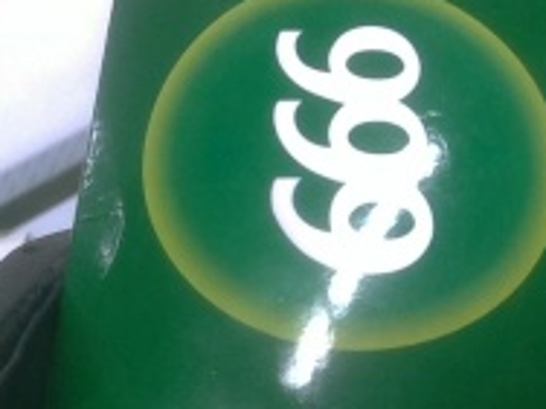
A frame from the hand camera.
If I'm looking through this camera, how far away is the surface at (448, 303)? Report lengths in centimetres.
6.9 cm.
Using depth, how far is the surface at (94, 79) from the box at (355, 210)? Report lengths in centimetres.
24.9 cm.
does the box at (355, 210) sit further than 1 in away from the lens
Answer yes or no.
Yes.
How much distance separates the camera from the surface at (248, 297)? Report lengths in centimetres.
7.0 cm.
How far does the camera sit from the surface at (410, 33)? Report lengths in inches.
3.2 in.
